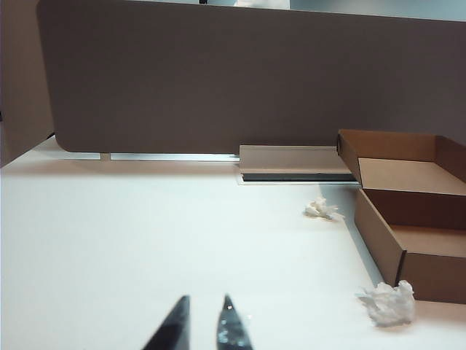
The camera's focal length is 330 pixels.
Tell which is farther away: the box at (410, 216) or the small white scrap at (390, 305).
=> the box
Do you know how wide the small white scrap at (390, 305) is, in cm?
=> 5.0 centimetres
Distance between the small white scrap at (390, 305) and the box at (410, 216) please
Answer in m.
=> 0.238 metres
